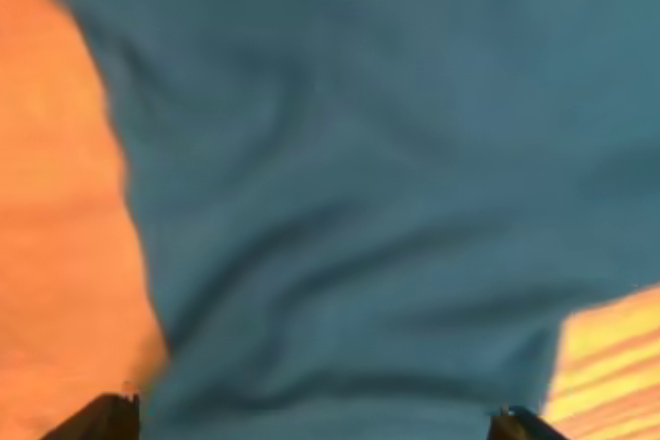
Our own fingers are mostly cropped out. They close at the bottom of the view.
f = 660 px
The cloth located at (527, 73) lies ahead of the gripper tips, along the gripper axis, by 19.3 cm.
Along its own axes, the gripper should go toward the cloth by 8.6 cm right and 0.0 cm up.
